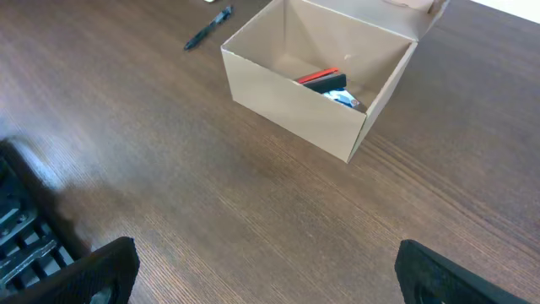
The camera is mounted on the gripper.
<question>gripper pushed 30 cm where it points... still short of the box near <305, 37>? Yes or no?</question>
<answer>Yes</answer>
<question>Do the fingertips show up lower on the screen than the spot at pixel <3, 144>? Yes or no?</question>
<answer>Yes</answer>
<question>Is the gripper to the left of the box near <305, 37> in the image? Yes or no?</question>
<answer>Yes</answer>
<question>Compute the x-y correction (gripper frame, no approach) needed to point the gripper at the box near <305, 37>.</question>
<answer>Right: 5.4 cm / up: 5.6 cm</answer>
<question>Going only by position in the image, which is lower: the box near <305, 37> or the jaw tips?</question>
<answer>The jaw tips</answer>
